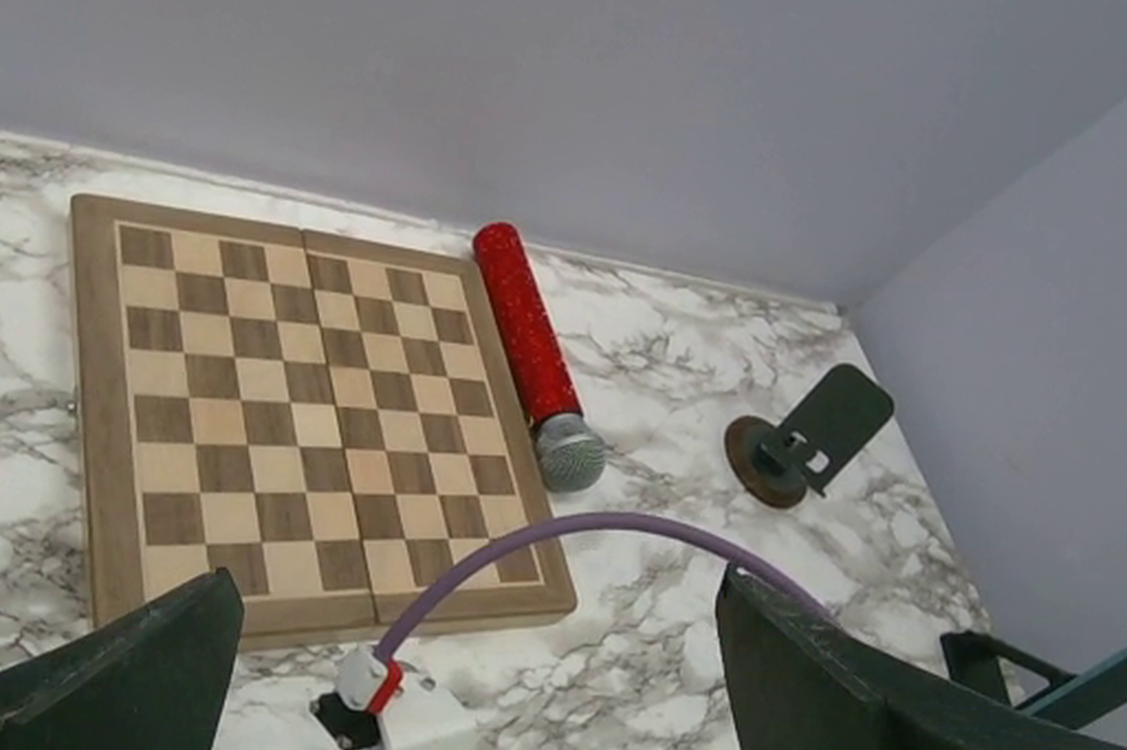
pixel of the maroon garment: No maroon garment in view
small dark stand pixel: 808,434
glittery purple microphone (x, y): Glittery purple microphone not visible
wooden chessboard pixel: 298,423
